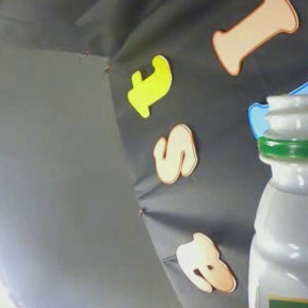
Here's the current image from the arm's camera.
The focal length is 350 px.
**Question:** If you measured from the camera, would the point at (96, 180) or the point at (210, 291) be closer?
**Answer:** The point at (210, 291).

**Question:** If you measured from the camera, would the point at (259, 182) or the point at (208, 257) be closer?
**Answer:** The point at (259, 182).

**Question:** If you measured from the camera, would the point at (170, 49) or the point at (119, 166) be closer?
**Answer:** The point at (170, 49).

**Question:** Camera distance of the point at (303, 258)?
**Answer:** About 0.078 m.

